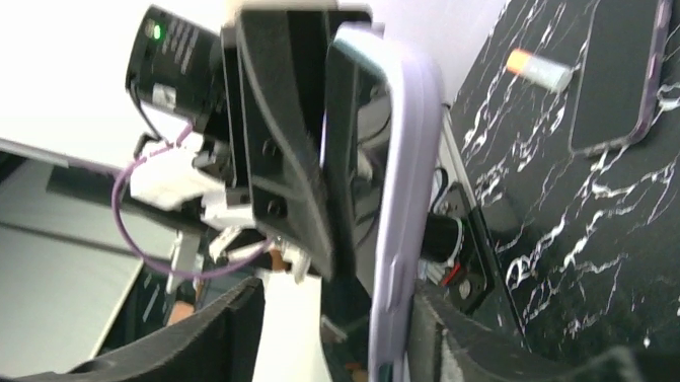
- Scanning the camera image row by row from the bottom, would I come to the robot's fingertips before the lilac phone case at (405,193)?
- Yes.
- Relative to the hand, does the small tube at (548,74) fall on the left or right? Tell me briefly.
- I'd say right.
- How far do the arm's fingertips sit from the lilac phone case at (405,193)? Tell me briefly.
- 2.1 inches, roughly.
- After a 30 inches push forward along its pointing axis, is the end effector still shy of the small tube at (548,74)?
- No.
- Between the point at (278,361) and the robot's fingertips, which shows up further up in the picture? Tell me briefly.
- The robot's fingertips are further up in the picture.
